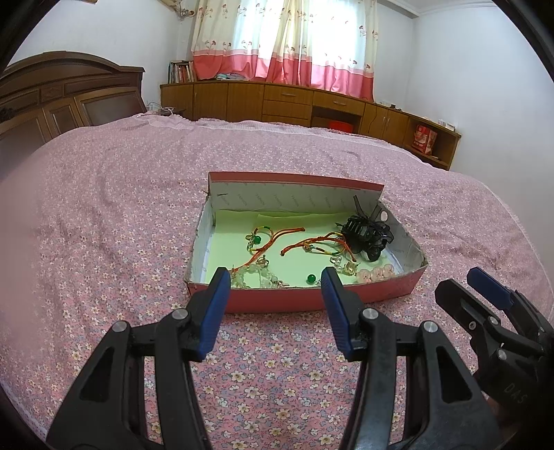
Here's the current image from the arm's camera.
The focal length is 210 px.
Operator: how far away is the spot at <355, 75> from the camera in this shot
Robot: approximately 2.02 metres
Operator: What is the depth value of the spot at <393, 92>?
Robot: approximately 2.14 metres
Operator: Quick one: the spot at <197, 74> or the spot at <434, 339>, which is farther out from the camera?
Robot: the spot at <197, 74>
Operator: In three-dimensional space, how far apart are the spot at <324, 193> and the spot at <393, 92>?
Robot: approximately 2.92 metres
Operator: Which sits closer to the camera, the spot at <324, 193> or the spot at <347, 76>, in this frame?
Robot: the spot at <324, 193>
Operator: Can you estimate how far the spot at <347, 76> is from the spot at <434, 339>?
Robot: approximately 2.79 metres
